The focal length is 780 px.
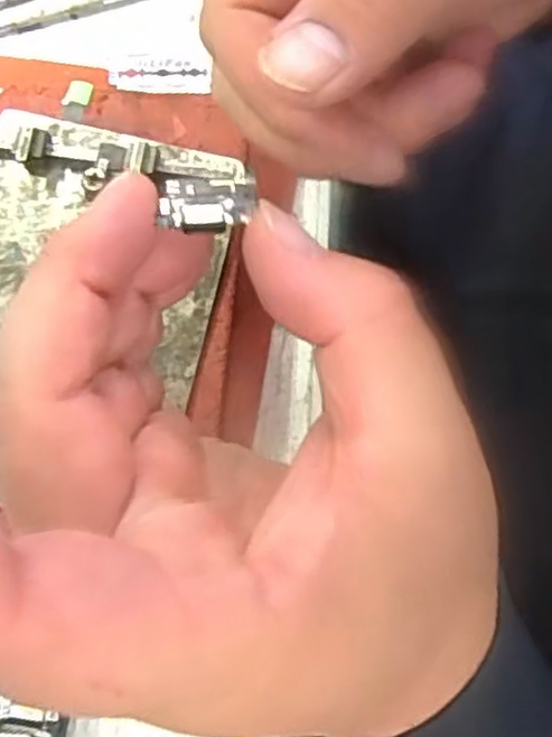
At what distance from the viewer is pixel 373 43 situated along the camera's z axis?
156 mm

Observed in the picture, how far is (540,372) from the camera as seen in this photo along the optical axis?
339 mm

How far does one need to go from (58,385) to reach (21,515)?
0.023 metres

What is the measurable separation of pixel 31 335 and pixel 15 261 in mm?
133

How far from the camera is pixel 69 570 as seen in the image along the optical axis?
124 mm

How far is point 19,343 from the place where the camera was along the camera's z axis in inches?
5.59

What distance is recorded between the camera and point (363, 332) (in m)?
0.154

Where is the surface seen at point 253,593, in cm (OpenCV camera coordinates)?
(-0.4, 3.6, 13.5)

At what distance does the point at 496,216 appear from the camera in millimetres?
356

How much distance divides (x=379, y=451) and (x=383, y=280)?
0.034m

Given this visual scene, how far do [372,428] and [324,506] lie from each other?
1.8 centimetres

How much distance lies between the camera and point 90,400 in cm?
14.9

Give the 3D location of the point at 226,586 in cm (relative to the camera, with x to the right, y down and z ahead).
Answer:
(-0.8, 3.4, 13.4)

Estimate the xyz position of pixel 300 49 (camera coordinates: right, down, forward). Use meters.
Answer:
(0.005, -0.066, 0.153)

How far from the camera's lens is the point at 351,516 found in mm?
150

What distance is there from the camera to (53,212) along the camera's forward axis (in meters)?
0.264

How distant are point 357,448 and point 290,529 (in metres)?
0.021
